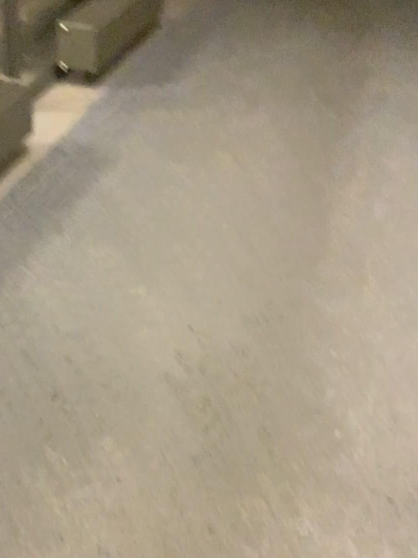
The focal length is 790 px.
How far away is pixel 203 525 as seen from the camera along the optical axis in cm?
183

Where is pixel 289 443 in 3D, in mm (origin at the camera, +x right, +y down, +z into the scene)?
(210, 430, 2097)

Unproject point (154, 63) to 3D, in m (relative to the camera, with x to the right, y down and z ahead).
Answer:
(-0.32, -1.24, 4.57)

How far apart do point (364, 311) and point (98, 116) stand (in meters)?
1.82

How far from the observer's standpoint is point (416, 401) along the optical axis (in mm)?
2306

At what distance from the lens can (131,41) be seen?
447 cm

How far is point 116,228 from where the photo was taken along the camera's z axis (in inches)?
116

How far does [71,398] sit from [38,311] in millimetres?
420

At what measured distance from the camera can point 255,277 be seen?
9.12 feet

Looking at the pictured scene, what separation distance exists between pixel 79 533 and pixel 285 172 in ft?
7.13

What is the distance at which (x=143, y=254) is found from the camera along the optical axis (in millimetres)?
2820

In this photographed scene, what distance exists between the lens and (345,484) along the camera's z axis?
1995 mm

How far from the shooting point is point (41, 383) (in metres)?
2.18

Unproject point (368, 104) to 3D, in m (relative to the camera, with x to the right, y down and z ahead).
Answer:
(0.87, -0.96, 4.46)

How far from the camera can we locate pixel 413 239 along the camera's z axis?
3.16m
